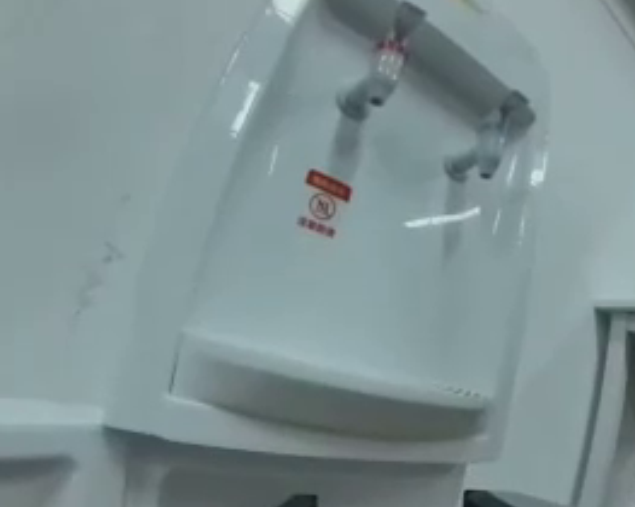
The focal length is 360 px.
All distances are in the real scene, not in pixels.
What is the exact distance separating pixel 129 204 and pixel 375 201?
1.078ft

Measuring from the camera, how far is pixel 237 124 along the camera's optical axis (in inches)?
8.70

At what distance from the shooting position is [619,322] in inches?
30.52

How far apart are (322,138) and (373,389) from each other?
0.593 feet

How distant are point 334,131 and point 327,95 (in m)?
0.03

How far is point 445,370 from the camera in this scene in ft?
0.91

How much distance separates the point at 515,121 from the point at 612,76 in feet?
4.41

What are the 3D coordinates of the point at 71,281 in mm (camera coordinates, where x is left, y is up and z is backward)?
(294, -26, -414)

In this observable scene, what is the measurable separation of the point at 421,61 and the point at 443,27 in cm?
3.6

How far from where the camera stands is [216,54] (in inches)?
20.48

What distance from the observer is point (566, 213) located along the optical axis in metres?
0.82

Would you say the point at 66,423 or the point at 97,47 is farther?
the point at 97,47

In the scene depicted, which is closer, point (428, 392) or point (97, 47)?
point (428, 392)

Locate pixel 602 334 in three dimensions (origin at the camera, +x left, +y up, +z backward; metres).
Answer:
(-0.808, -0.218, -0.825)

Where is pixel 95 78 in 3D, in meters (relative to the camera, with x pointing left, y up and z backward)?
(0.300, 0.234, -0.456)

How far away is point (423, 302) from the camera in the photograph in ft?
0.93

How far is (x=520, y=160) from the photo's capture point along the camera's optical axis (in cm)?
33.4

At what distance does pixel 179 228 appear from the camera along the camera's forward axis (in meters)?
0.20

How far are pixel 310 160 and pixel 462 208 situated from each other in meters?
0.15

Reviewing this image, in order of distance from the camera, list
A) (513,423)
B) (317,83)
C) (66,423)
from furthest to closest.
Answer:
(513,423) → (317,83) → (66,423)

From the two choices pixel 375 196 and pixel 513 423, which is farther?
pixel 513 423

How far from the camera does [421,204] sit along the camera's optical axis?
0.30m

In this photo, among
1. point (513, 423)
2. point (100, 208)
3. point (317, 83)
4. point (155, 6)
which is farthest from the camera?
point (513, 423)
